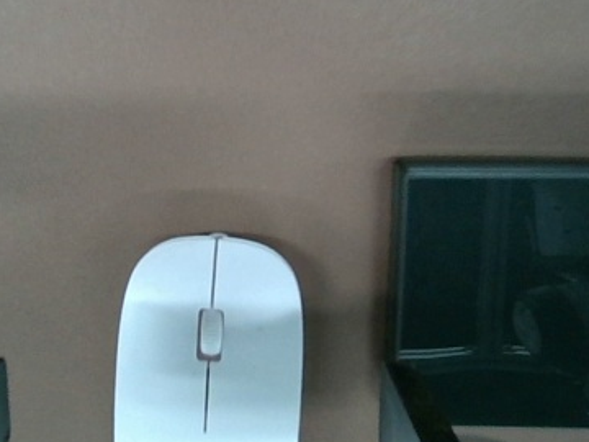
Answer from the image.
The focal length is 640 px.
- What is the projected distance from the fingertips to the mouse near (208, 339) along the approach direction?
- approx. 0.024 m
